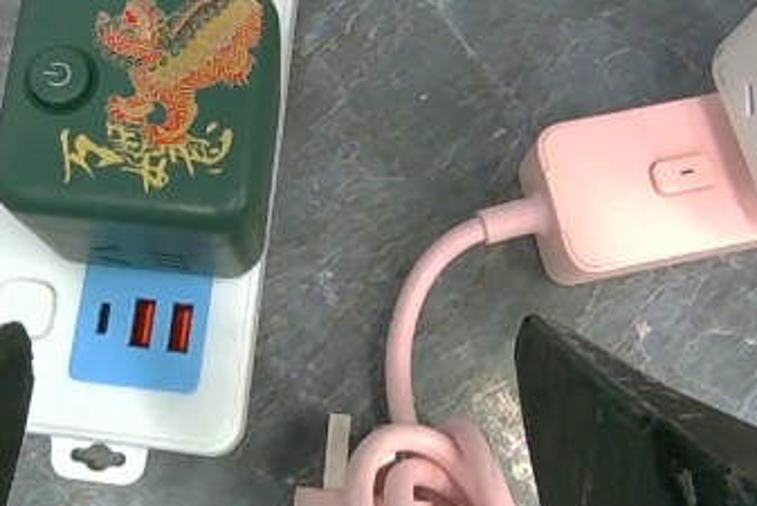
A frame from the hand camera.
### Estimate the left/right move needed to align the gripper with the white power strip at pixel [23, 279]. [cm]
left: 6.6 cm

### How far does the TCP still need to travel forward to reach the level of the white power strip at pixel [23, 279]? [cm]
5.8 cm

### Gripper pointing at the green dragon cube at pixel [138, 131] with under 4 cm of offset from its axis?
yes

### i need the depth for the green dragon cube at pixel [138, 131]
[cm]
18.1 cm

